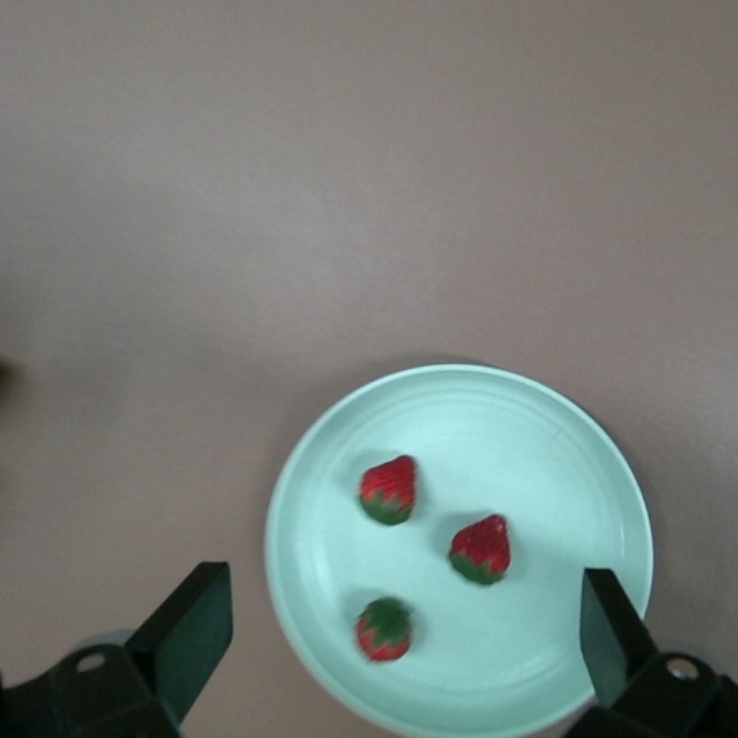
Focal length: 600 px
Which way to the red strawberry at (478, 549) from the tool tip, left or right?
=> right
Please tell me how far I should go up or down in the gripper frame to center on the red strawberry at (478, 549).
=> 3.7 cm down
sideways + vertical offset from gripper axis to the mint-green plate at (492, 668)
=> 3.6 cm to the right, 11.1 cm down
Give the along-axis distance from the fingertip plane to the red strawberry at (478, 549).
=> 13.2 cm
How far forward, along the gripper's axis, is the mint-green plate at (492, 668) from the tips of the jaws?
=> 15.1 cm
